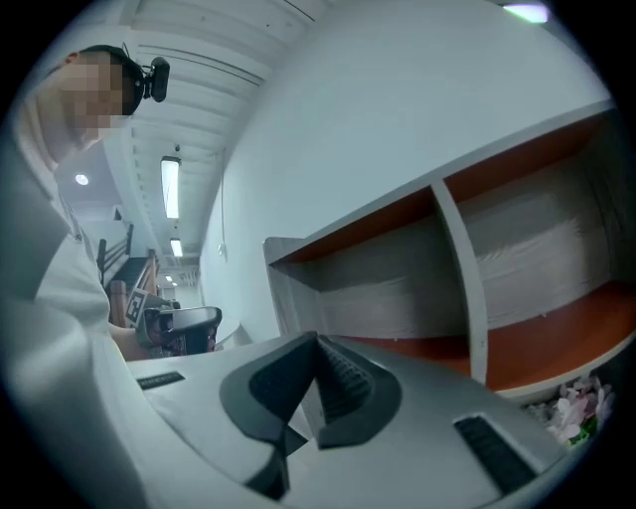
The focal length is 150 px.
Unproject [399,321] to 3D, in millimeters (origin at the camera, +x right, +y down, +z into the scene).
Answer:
(149, 126, 239)

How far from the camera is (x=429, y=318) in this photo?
8.02 inches

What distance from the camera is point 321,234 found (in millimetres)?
232

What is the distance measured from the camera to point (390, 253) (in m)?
0.255

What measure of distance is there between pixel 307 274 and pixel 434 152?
0.369m

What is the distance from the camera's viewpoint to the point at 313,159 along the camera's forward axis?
40.2cm

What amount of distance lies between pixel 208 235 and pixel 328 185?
7.316 ft

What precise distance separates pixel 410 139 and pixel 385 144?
0.054 metres

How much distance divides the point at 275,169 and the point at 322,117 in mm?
266

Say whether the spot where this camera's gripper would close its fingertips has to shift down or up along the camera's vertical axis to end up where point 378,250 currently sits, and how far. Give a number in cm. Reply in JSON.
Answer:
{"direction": "up", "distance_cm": 5.7}

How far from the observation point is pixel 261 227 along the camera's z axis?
2.056ft

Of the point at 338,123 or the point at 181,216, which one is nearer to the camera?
the point at 338,123

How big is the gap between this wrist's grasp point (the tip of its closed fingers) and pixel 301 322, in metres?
0.237

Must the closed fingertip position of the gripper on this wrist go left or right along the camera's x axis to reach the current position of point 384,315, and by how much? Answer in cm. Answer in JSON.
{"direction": "right", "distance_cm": 13.4}

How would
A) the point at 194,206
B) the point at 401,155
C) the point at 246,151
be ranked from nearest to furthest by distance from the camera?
the point at 401,155 < the point at 246,151 < the point at 194,206

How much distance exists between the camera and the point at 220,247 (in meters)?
1.126

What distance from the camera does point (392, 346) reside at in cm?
21.5

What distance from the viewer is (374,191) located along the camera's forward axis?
0.284 meters

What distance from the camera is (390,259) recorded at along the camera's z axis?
0.836 feet

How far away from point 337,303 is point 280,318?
131mm

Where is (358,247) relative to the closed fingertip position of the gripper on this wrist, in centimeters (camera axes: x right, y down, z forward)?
(8.9, -6.4, 19.2)

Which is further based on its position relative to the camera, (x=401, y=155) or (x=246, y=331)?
(x=246, y=331)

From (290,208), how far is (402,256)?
1.213ft

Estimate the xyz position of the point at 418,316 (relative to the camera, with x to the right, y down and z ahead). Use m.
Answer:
(0.172, 0.110, 0.217)

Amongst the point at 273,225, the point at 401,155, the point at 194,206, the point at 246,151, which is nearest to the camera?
the point at 401,155

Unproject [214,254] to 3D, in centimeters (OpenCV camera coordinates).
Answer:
(-120.1, 1.9, 154.9)

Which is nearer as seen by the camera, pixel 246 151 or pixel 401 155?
pixel 401 155
